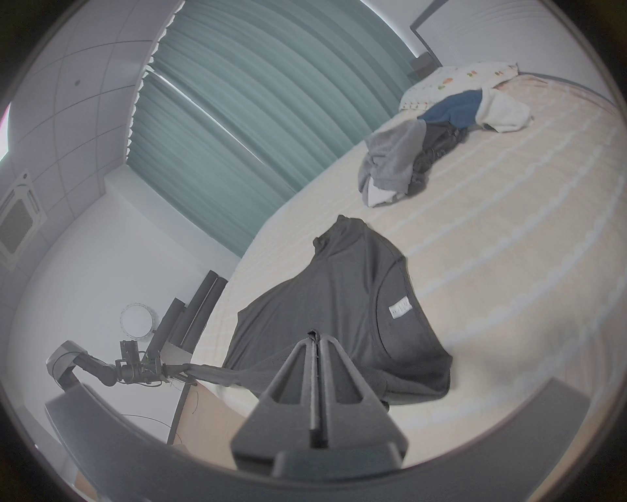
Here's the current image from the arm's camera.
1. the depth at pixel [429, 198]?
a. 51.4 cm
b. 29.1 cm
b
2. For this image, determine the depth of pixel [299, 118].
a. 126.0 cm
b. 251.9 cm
a
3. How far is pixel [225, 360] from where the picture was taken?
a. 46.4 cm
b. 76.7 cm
a
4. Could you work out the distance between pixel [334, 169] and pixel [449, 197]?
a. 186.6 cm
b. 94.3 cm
b
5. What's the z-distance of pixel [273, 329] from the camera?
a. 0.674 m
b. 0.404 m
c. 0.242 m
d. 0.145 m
b
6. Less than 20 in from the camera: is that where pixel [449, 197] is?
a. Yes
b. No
a
